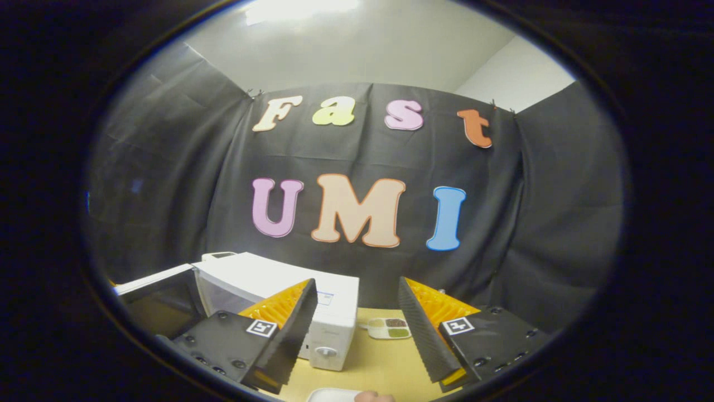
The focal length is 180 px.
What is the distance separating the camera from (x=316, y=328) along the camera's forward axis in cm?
24.5

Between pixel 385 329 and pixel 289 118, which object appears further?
pixel 289 118

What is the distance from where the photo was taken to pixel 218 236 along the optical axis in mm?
707

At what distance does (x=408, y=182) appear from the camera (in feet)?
2.478

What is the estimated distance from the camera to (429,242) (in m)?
0.705

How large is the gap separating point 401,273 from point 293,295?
0.682m

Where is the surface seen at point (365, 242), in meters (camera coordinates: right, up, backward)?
(0.034, -0.179, -0.734)

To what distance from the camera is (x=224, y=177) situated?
0.739 metres

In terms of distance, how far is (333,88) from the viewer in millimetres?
892

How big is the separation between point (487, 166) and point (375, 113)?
66.8 centimetres

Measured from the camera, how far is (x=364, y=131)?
0.817 m

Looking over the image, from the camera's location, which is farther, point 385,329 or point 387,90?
point 387,90

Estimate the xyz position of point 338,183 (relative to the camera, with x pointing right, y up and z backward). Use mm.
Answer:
(-85, 107, -780)

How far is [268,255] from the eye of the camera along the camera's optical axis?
745 millimetres

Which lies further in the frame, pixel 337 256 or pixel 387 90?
pixel 387 90

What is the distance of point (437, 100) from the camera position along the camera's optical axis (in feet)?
2.705

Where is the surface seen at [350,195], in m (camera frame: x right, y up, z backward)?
(-0.033, 0.045, -0.768)

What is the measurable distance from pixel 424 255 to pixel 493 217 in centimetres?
38.7

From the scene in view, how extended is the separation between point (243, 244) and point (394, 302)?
2.583ft

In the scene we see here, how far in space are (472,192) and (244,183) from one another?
111.3 centimetres

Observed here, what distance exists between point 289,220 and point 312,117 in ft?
2.063

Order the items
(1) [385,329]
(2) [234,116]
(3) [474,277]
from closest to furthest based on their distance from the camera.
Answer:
(1) [385,329]
(3) [474,277]
(2) [234,116]

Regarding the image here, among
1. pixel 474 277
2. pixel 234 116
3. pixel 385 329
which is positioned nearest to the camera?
pixel 385 329
